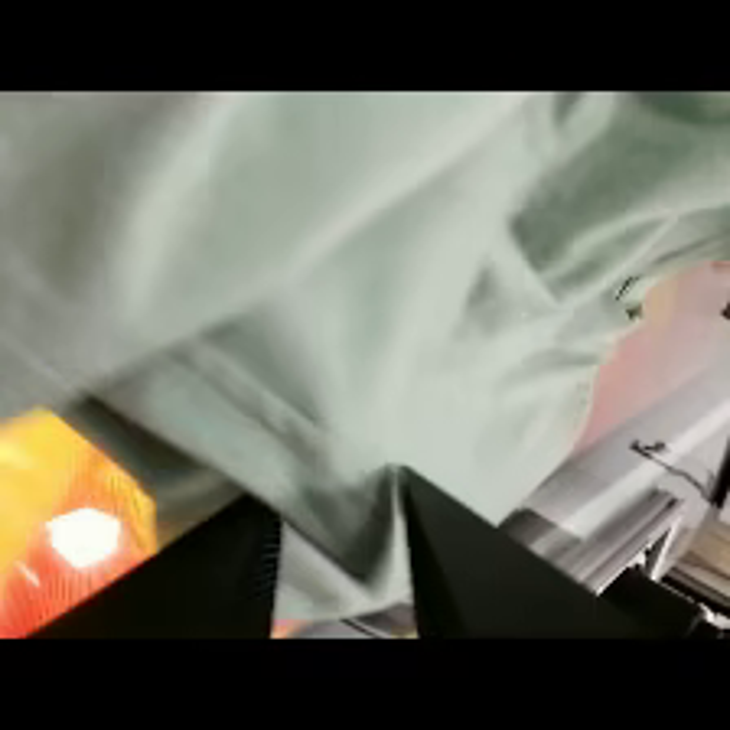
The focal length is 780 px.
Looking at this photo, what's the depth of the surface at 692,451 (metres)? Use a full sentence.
From the lens, the surface at 692,451 is about 0.796 metres away.
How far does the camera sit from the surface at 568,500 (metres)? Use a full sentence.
From the viewpoint of this photo, the surface at 568,500 is 0.573 metres away.
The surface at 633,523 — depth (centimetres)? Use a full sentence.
Along the camera's viewing axis, the surface at 633,523 is 73.5 centimetres out.
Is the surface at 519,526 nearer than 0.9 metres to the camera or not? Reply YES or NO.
YES
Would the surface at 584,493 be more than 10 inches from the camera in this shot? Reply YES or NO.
YES
